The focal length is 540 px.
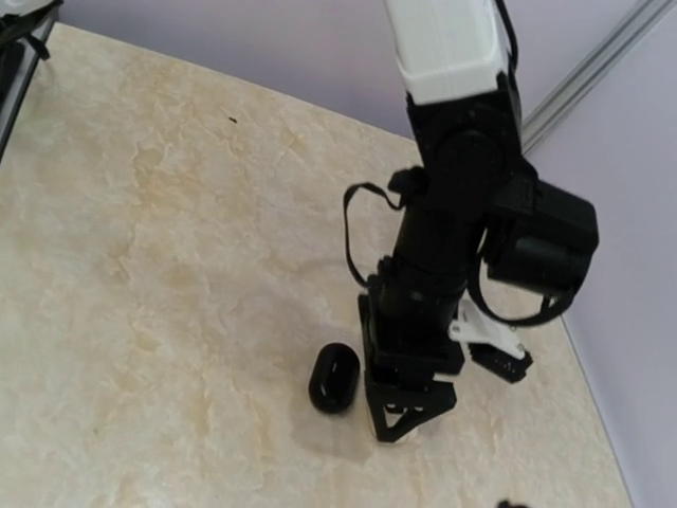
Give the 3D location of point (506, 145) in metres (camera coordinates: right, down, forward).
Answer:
(0.094, -0.059, 0.282)

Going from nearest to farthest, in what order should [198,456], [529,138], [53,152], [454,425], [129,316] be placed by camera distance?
[198,456]
[129,316]
[53,152]
[454,425]
[529,138]

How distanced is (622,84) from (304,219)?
0.547 metres

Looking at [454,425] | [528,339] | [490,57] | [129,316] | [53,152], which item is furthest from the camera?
[528,339]

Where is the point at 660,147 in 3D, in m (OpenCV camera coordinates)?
(0.452, -0.148, 0.670)

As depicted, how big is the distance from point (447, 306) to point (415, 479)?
17.9cm

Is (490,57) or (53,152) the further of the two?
(53,152)

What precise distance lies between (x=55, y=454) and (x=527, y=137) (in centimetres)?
83.0

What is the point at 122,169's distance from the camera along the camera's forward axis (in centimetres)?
48.2

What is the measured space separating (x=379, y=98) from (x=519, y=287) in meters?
0.521

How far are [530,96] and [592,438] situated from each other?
1.755 ft

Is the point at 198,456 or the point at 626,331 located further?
the point at 626,331

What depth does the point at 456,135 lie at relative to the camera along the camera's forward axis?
28.2cm

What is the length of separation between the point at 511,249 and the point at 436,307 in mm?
70

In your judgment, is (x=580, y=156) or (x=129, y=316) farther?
(x=580, y=156)

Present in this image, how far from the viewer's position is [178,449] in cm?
36.3

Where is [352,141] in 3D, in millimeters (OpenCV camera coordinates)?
(26, -151, 711)

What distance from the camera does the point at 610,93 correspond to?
0.757m

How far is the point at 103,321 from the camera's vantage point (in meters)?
0.388

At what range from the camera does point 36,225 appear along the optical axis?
40.2 centimetres

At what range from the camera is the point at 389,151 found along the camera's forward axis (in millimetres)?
747

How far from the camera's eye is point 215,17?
0.645 meters

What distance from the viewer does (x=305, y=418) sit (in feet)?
1.413
